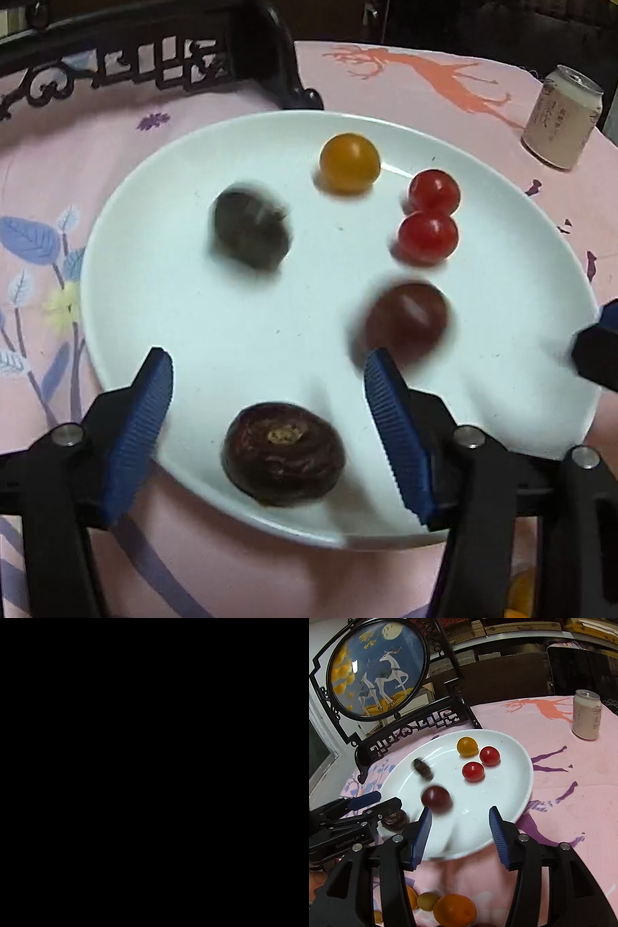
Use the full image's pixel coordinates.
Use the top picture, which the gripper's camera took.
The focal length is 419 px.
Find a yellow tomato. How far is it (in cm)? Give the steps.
Pixel: (350, 164)
Edges: (346, 198), (353, 132)
Span in the image = √((353 − 346)² + (198 − 132)²) = 66 px
Physical span ≈ 4.0 cm
Depth = focal length × physical span / span in the image = 419 × 4.0 / 66 = 25.4 cm
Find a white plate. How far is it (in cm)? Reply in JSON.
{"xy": [199, 333], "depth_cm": 18.0}
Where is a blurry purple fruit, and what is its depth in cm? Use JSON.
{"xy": [407, 320], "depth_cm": 15.2}
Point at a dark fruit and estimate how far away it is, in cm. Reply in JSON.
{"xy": [284, 452], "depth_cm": 11.8}
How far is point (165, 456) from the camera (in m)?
0.11
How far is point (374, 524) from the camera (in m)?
0.11
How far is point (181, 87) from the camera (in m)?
0.34
